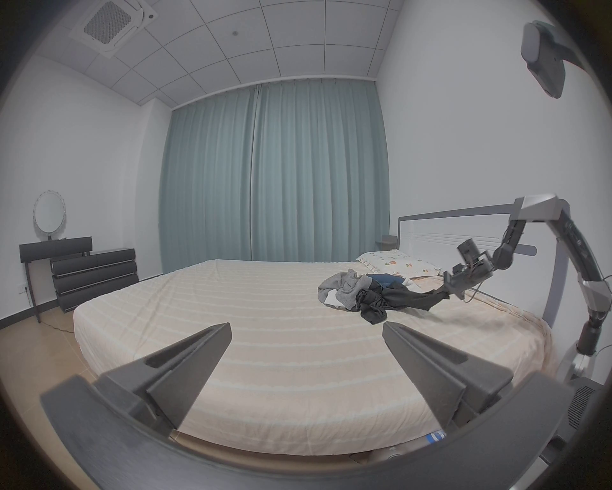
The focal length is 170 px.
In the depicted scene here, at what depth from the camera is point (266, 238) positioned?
1.988 metres

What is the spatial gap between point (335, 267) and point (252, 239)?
111.3 centimetres

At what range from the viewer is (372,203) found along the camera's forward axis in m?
1.891

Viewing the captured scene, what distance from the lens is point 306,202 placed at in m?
1.913

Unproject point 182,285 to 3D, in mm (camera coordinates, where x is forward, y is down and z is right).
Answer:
(852, 247, -744)

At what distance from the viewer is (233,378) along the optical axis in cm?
29.6

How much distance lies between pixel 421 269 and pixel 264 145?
6.965 feet

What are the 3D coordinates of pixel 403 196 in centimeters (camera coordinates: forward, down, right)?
(150.1, -48.4, 100.1)

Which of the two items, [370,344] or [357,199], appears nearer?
[370,344]

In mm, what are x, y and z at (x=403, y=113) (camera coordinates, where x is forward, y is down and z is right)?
(1240, -1319, 991)

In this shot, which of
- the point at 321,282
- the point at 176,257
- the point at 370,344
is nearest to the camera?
the point at 370,344

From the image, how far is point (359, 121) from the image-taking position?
1.764 metres

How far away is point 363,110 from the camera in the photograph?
1.736 meters

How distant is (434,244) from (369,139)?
5.067 feet

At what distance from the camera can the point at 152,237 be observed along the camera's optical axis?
6.470 feet

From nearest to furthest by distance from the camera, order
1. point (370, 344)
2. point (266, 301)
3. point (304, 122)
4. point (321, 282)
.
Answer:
point (370, 344)
point (266, 301)
point (321, 282)
point (304, 122)

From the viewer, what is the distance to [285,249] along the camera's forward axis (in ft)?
6.511

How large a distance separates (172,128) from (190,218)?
167.4 centimetres

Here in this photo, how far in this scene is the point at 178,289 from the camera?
0.782 meters

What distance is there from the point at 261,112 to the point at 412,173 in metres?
2.009

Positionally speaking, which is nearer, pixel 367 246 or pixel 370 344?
pixel 370 344

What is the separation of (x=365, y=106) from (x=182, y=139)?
2726mm
